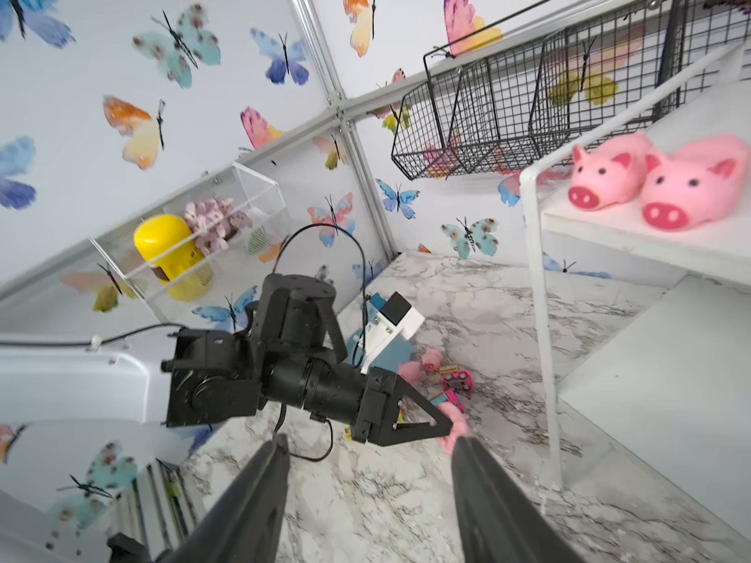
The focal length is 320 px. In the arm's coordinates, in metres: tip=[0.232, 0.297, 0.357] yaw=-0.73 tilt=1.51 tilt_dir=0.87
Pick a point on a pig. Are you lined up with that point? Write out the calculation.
Pig: pixel (695, 180)
Where the gripper would land, going straight down: below the image
Gap right in the image ~ 0.150 m
Gap up in the image ~ 0.078 m
Image right, in the arm's axes = (cos(yaw), sin(yaw)) = (cos(-0.73), sin(-0.73)) = (0.745, -0.667)
Image up, in the arm's axes = (-sin(yaw), cos(yaw)) = (0.667, 0.745)
Move = gap right * image right + gap up * image up = 0.150 * (0.745, -0.667) + 0.078 * (0.667, 0.745) = (0.164, -0.042) m
Target = tip + move = (0.232, 0.297) + (0.164, -0.042) = (0.396, 0.255) m
Length of the move = sqrt(0.164**2 + (-0.042)**2) = 0.169 m
Lined up (within 0.02 m)? 0.169 >= 0.02, so no
